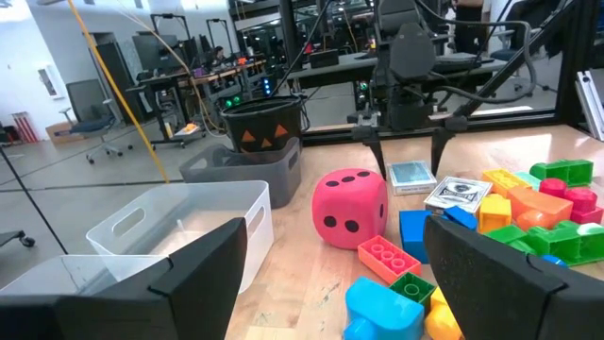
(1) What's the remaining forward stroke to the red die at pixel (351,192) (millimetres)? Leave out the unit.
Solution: 229
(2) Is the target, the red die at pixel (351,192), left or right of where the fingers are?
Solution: right
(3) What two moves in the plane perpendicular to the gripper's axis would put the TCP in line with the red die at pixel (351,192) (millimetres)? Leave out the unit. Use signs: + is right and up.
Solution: [43, -86]
